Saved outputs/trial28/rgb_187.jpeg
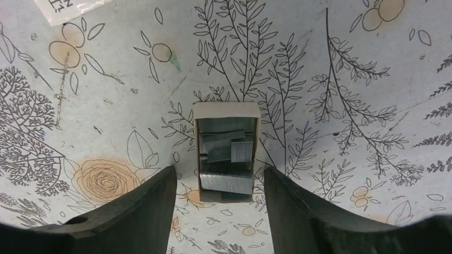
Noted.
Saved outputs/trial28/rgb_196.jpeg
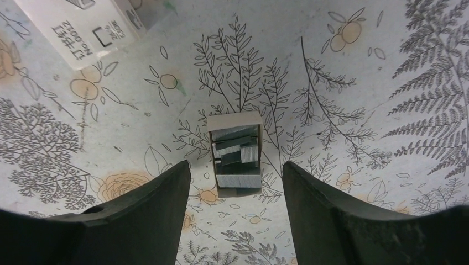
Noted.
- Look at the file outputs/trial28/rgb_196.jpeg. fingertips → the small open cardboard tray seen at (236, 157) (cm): 1.2
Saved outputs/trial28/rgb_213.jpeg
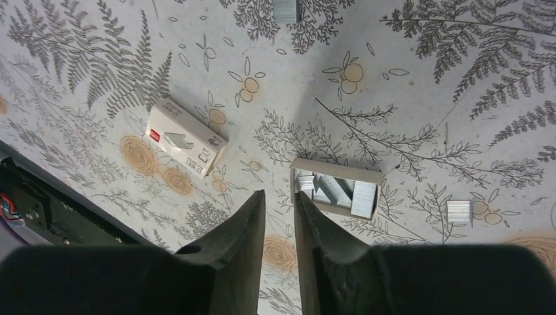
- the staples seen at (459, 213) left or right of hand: right
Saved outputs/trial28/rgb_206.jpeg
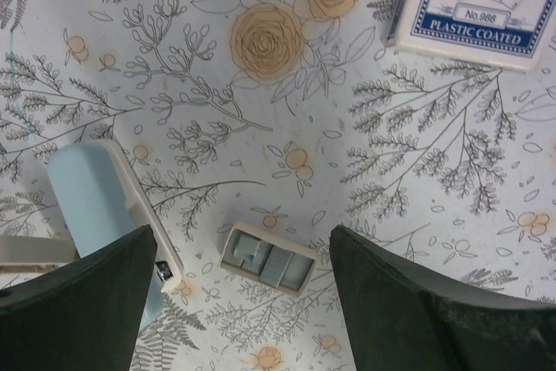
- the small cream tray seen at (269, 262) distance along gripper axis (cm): 1.7
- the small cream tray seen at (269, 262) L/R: right
